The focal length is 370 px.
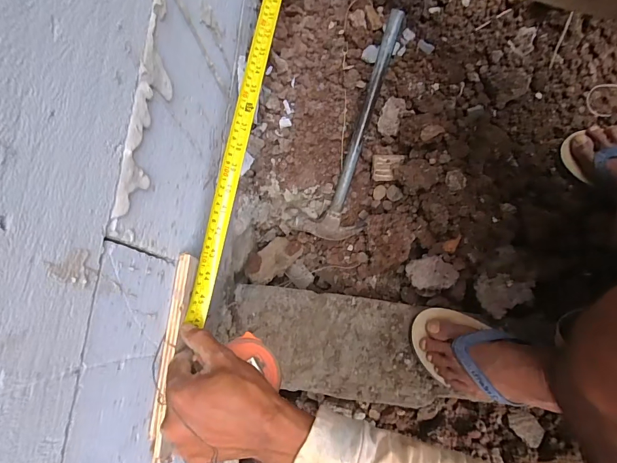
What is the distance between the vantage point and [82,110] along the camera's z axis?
24.2 cm

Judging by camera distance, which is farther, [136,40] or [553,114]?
[553,114]

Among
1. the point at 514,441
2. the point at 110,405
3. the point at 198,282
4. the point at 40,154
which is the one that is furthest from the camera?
the point at 514,441

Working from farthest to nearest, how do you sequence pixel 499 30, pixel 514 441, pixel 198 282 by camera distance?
pixel 499 30 > pixel 514 441 > pixel 198 282

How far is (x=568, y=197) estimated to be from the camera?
608 mm

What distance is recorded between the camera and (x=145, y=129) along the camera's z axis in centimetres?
30.9

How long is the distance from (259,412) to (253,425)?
0.037 ft

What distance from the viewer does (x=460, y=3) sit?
61.0cm

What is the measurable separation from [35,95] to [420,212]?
0.49 m

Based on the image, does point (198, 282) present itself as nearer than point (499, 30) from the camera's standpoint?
Yes

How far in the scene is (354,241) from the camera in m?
0.62

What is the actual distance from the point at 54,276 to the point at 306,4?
0.56 meters

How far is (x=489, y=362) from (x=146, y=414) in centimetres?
42.8

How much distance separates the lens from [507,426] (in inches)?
21.95

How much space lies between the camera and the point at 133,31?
29.0 centimetres

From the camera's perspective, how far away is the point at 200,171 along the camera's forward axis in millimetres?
438

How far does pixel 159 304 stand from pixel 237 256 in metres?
0.27

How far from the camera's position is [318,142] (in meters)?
0.58

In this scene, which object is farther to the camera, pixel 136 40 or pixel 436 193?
pixel 436 193

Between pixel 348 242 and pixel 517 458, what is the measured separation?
40.4cm

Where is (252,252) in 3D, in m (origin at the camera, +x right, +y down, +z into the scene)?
(-0.096, 0.038, 0.653)

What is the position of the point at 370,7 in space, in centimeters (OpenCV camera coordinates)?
(9.8, -35.0, 60.2)

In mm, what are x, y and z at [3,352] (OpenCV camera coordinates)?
(-154, 61, 193)
